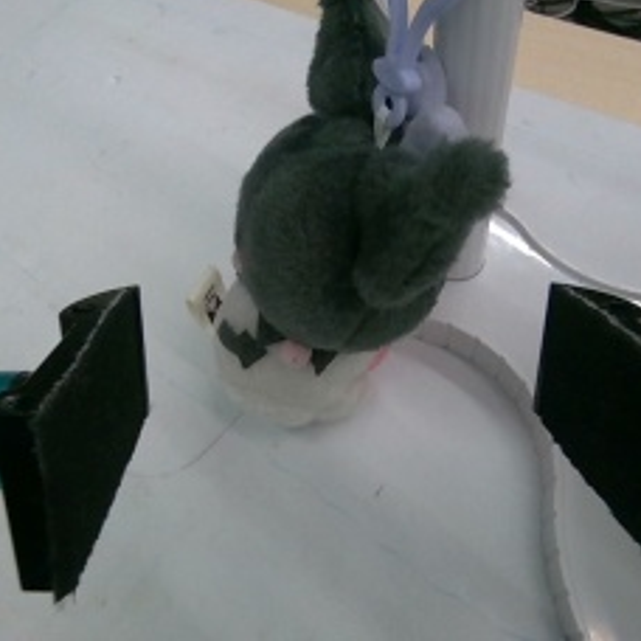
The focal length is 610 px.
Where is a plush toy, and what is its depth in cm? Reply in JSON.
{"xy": [364, 206], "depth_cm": 13.0}
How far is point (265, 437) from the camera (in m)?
0.21
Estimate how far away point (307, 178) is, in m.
0.14
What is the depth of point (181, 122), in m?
0.31
